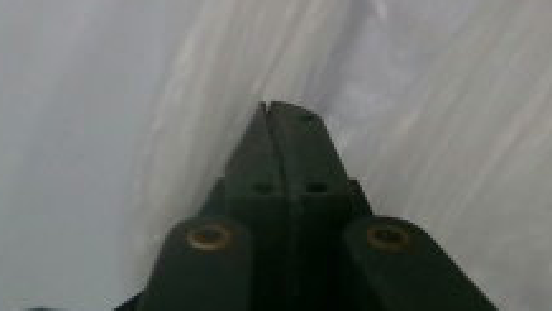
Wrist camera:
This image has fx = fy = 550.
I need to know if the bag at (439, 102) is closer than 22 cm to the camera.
yes
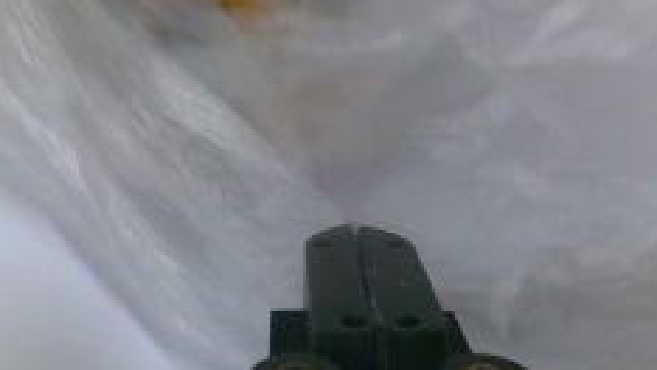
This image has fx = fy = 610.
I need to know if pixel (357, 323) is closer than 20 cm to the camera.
yes
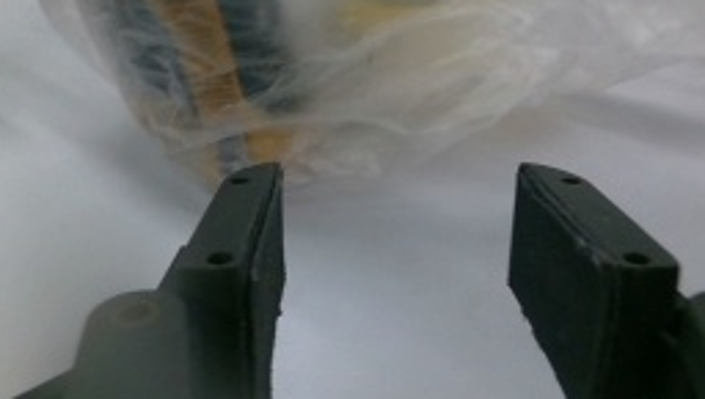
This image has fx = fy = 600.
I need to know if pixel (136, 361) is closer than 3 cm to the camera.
no
